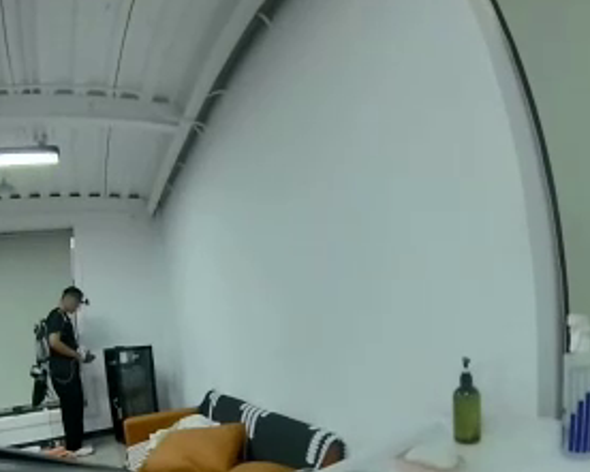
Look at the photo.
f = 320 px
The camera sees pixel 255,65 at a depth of 1926 millimetres.
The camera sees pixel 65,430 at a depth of 2486 millimetres.
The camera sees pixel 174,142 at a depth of 2860 millimetres.
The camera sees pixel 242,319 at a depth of 1741 millimetres.
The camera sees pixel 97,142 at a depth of 2960 millimetres.
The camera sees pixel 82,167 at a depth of 3299 millimetres.
